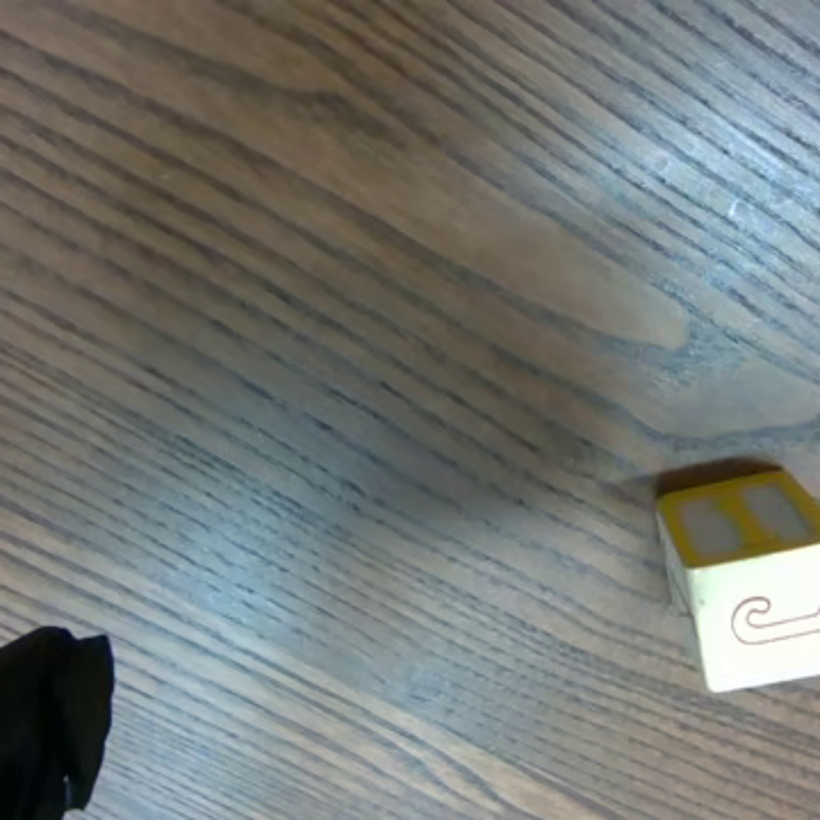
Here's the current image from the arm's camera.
I want to know the distance between the gripper fingertips and the white-sided cube near x=757, y=561.

7.2 centimetres

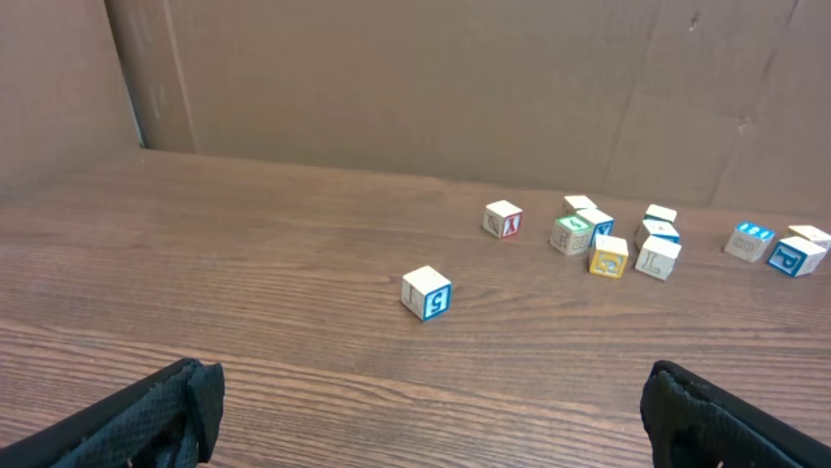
I want to know the distance between the gripper fingertips and the green-faced cube near x=573, y=229.

38.6 centimetres

